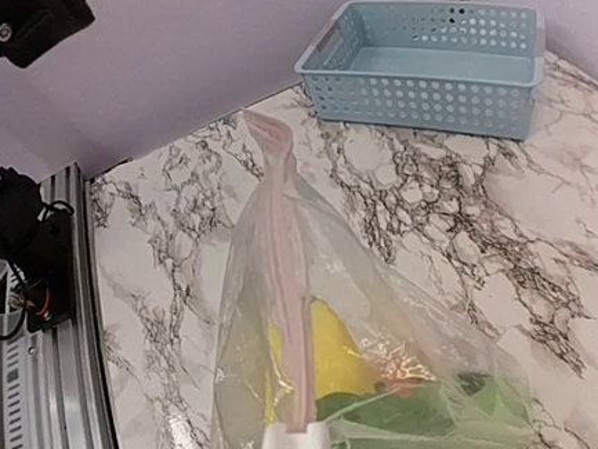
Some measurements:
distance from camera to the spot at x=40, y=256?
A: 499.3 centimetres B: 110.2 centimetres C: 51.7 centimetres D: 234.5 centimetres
C
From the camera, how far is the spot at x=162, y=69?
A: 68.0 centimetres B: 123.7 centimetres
A
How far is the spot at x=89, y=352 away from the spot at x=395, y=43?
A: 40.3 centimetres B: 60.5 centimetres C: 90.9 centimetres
B
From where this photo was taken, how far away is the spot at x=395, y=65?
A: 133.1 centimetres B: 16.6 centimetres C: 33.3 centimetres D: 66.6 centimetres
D
